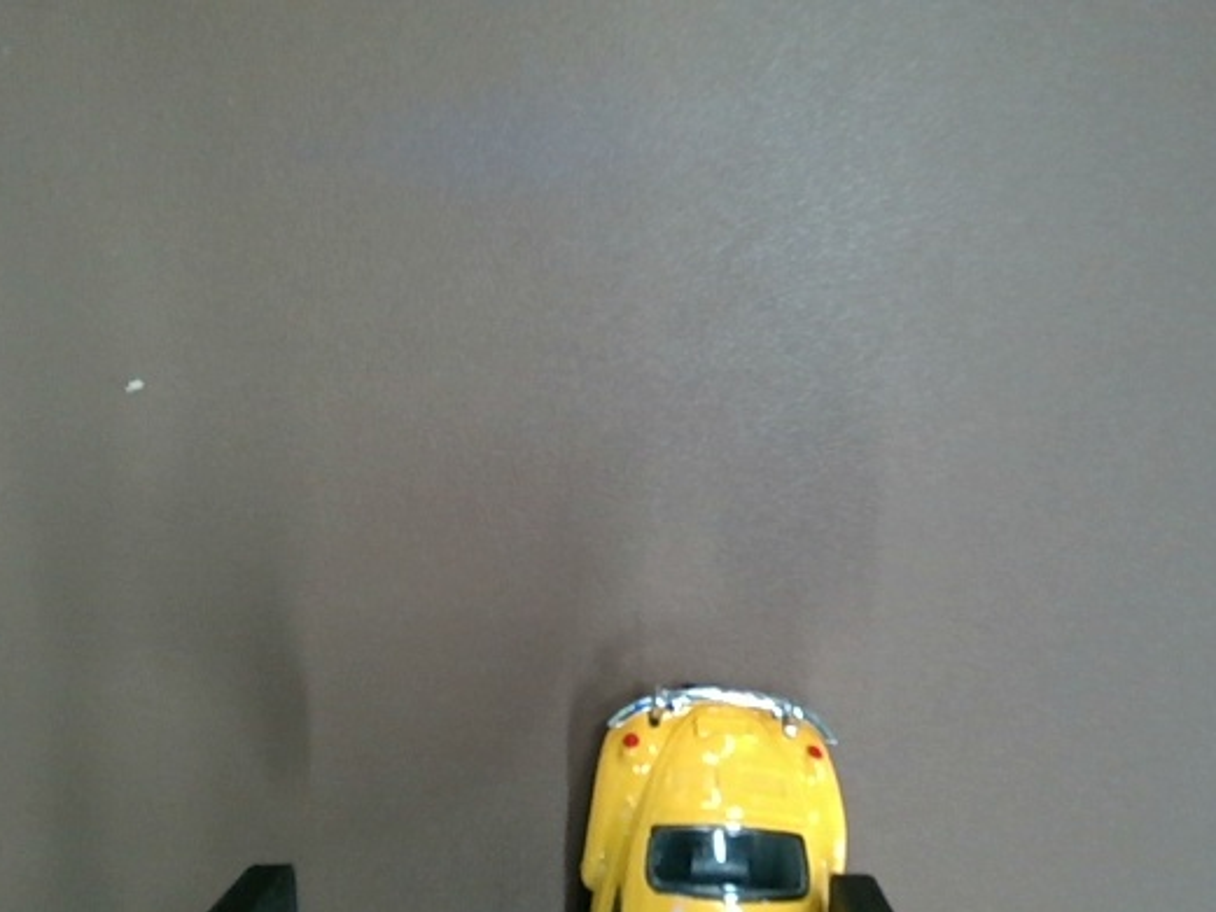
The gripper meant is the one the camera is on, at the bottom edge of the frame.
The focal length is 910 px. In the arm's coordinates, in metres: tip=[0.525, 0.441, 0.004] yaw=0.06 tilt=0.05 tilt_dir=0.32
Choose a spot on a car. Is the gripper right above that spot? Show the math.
Car: pixel (713, 850)
Spot straight below the gripper: (569, 872)
Error right in the image: about 0.023 m
Error up in the image: about 0.018 m
Image right, in the arm's axes = (cos(yaw), sin(yaw)) = (cos(0.06), sin(0.06)) = (0.998, 0.060)
Image up, in the arm's axes = (-sin(yaw), cos(yaw)) = (-0.060, 0.998)
Move = error right * image right + error up * image up = 0.023 * (0.998, 0.060) + 0.018 * (-0.060, 0.998) = (0.022, 0.019) m
Target = tip + move = (0.525, 0.441) + (0.022, 0.019) = (0.547, 0.460) m
Length of the move = sqrt(0.022^2 + 0.019^2) = 0.029 m
Lined up (within 0.02 m)? 0.029 >= 0.02, so no
